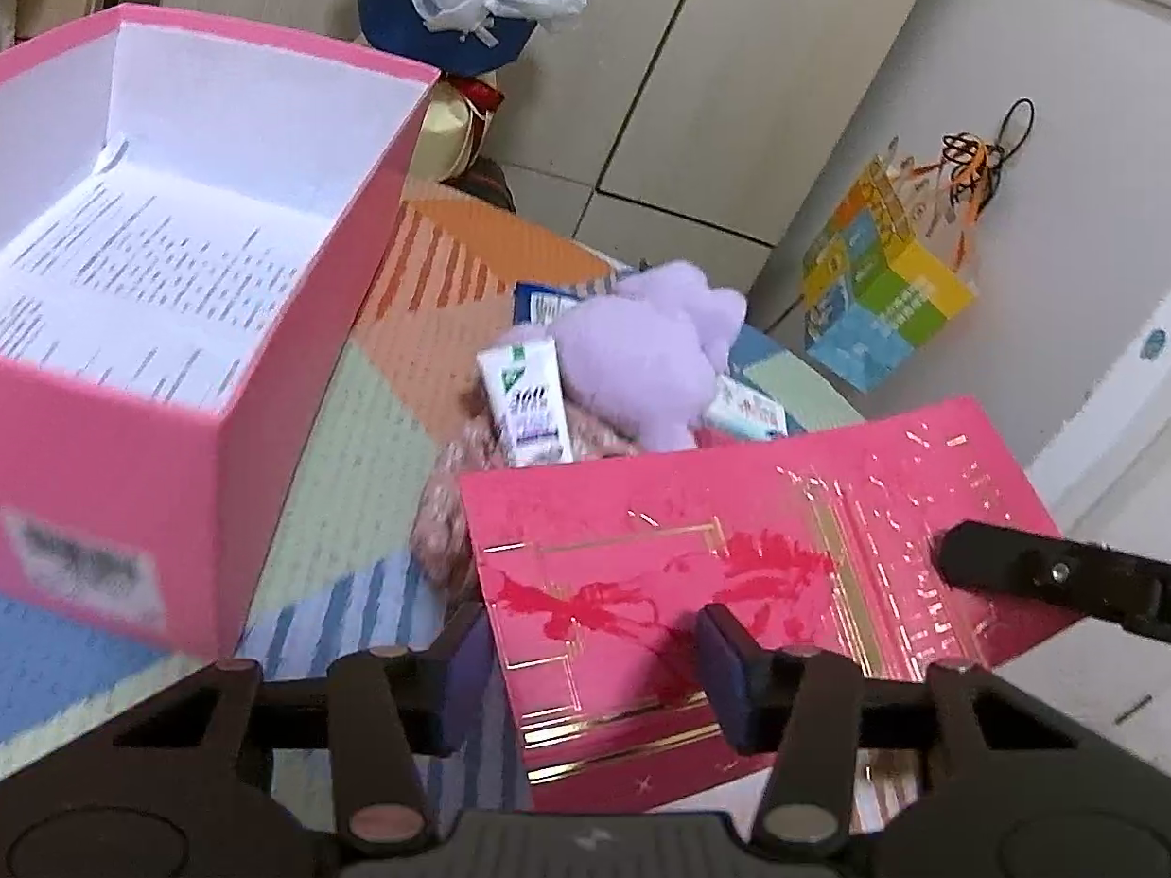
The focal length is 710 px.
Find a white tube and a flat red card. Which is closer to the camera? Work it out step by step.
White tube: at (530, 401), depth: about 28.2 cm
Flat red card: at (733, 571), depth: about 18.1 cm
Depths: 18.1 < 28.2
Closer: flat red card
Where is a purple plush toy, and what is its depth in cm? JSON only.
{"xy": [648, 354], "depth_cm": 29.2}
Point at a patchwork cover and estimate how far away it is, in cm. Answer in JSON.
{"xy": [355, 439], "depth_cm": 28.8}
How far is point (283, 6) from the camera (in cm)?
73.2
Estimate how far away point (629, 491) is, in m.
0.192
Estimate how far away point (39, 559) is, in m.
0.149
